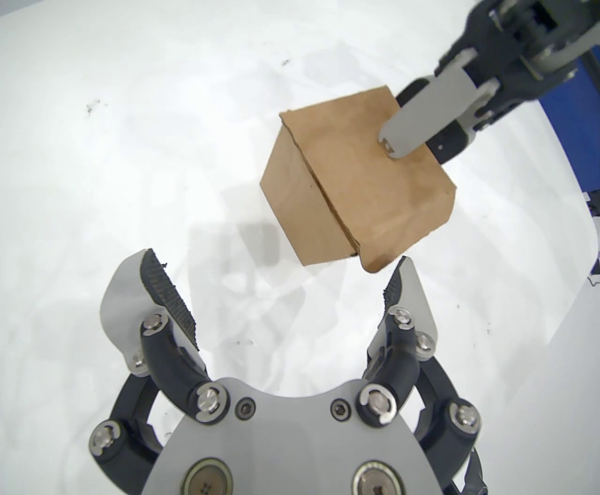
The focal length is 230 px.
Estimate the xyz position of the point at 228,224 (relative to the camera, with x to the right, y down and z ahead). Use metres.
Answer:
(-0.051, -0.023, 0.180)

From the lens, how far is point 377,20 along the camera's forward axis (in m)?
0.258

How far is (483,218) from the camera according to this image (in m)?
0.261

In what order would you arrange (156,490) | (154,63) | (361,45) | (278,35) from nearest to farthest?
(156,490)
(154,63)
(278,35)
(361,45)

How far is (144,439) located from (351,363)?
16.5cm

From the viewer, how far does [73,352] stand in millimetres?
140

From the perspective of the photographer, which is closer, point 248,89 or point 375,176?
point 375,176

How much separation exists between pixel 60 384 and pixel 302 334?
171 millimetres

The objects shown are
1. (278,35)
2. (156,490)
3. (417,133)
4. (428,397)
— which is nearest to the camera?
(156,490)

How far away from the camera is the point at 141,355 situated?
0.236ft

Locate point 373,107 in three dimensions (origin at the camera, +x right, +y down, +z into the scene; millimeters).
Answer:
(48, -86, 129)

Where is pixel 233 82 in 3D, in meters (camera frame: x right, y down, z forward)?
(-0.053, -0.155, 0.197)

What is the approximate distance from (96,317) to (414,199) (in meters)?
0.215

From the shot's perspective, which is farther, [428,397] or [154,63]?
[154,63]

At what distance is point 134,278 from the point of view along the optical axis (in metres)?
0.079

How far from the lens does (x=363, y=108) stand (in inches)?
5.01

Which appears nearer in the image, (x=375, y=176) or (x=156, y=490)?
(x=156, y=490)

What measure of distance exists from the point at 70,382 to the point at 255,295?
137 millimetres

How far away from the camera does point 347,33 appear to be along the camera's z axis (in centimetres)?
24.2

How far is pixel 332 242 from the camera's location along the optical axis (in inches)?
5.14

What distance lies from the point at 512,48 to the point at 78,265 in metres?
0.261

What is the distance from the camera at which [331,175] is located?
0.114 m

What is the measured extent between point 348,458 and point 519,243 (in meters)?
0.368
